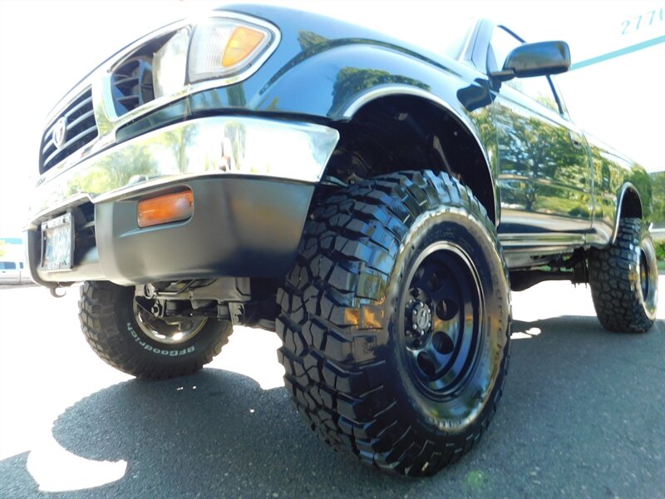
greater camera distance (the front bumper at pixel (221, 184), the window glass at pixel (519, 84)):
window glass
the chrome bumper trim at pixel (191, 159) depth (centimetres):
156.1
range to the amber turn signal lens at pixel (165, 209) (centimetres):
163.5
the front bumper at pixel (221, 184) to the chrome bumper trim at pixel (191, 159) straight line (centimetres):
9.6
